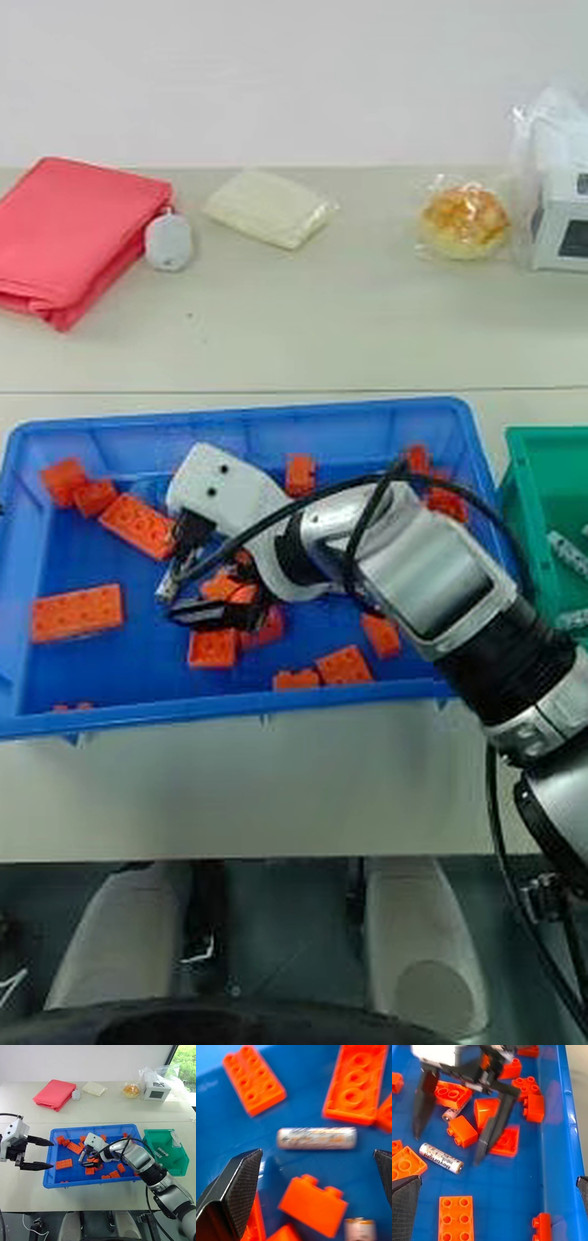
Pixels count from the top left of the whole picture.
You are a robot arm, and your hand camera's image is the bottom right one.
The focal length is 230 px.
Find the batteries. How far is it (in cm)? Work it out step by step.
Location: (441, 1157)
Edges: (420, 1147), (461, 1169)
Span in the image = sqrt((461 - 420)^2 + (1169 - 1147)^2) = 47 px
Physical span: about 4.8 cm
Depth = focal length * physical span / span in the image = 230 * 4.8 / 47 = 23.5 cm
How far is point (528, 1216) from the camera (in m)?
0.21
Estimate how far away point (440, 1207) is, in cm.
20.0
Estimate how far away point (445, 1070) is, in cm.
19.9
